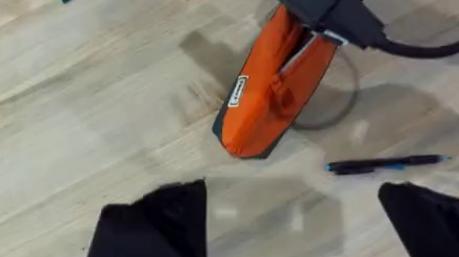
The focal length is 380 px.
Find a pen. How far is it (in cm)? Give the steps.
Location: (387, 163)
Edges: (327, 169), (445, 160)
Apparent size = sqrt((445 - 327)^2 + (169 - 160)^2) = 118 px
Real size: about 14.1 cm
Distance from the camera = focal length * real size / apparent size = 380 * 14.1 / 118 = 45.4 cm
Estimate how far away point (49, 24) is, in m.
0.488
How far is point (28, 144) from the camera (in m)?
0.473
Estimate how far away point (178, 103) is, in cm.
47.2
